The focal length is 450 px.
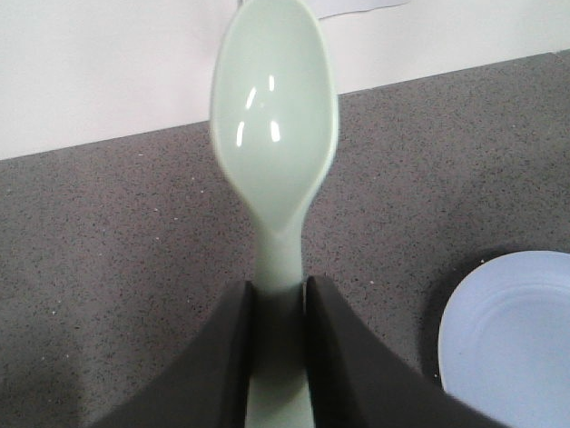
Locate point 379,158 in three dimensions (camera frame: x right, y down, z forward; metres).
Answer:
(0.108, -0.063, 0.509)

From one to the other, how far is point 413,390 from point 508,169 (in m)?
0.493

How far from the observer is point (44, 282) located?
0.416 metres

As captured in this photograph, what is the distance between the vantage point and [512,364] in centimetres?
36.9

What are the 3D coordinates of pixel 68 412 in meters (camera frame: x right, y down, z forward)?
(-0.167, 0.153, 0.354)

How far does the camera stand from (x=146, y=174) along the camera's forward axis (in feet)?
1.609

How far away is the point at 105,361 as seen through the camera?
0.376 metres

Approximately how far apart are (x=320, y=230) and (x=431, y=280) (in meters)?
0.113

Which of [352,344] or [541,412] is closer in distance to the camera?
[352,344]

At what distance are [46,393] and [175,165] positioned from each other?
0.247 metres

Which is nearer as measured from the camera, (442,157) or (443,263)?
(443,263)

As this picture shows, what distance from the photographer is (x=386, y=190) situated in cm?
48.2

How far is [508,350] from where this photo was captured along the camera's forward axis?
37.5 centimetres

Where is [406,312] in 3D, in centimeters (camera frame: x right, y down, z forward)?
(10.6, 8.6, 40.2)

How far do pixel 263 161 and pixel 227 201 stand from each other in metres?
0.359

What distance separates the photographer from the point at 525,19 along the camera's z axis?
557 millimetres

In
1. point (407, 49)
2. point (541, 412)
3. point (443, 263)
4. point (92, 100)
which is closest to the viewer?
point (541, 412)

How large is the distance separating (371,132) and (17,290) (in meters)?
0.402

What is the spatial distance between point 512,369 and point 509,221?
15.7 cm

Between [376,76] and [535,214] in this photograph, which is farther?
[376,76]

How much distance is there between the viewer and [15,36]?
1.299ft

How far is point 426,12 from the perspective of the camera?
0.507m

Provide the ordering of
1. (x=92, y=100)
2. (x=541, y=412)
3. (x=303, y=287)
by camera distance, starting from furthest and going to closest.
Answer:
(x=92, y=100)
(x=541, y=412)
(x=303, y=287)
